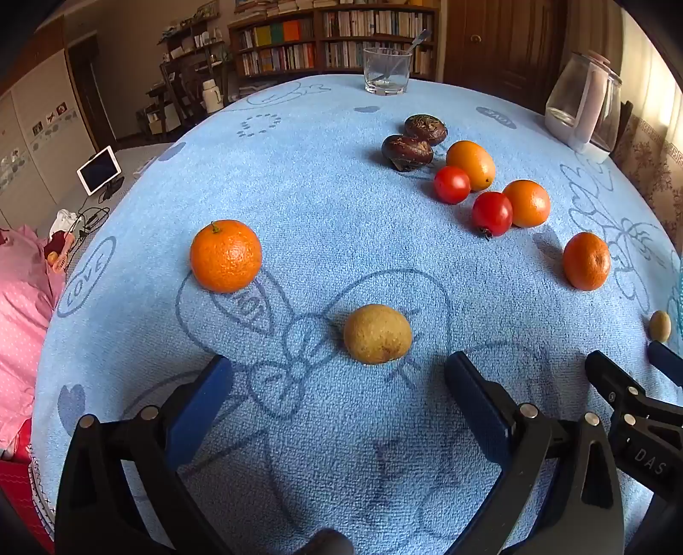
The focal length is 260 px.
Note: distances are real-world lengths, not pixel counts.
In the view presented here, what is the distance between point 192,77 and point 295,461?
89.20 inches

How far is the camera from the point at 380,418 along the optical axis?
0.304ft

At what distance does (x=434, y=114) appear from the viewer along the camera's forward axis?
26.7 centimetres

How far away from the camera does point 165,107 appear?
197.6 centimetres

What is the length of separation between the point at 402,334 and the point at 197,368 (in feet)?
0.30

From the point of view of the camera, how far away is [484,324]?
11.6 centimetres

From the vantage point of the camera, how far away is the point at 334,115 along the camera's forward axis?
25.4 cm

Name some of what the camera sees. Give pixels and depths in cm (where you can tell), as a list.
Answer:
- spoon (420,38)
- blue towel-like cloth (325,179): 18.3 cm
- mandarin (225,256): 11.4 cm
- tan round fruit (378,329): 9.6 cm

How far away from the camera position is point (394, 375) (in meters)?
0.10

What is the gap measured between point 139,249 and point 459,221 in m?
0.22

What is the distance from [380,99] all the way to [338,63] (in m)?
1.70

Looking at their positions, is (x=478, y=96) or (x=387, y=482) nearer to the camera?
(x=387, y=482)

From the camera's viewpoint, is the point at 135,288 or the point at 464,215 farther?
the point at 464,215

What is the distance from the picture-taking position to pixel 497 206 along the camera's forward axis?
5.28 inches

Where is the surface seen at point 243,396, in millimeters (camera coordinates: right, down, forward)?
(-41, 49, 99)

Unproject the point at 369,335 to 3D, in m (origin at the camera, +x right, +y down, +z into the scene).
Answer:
(0.011, 0.020, 0.096)

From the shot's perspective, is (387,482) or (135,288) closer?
(387,482)

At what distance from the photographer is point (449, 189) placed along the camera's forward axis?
156 millimetres
